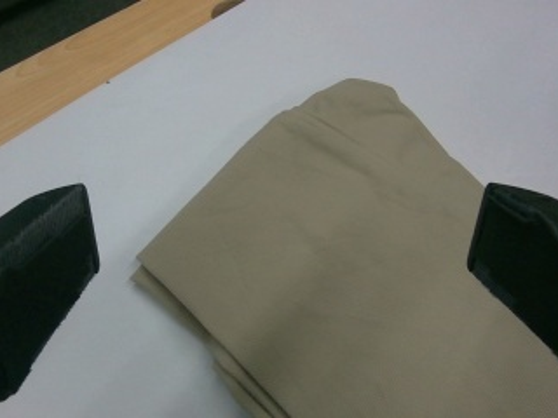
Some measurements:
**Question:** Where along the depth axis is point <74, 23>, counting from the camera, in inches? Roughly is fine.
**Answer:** approximately 54 in

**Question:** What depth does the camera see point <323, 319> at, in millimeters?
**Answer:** approximately 176 mm

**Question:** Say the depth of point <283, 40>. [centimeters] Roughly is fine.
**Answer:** approximately 31 cm

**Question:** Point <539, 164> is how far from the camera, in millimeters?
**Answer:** approximately 258 mm

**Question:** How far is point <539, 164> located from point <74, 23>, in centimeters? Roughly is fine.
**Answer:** approximately 161 cm

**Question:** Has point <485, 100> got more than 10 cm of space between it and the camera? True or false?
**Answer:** true

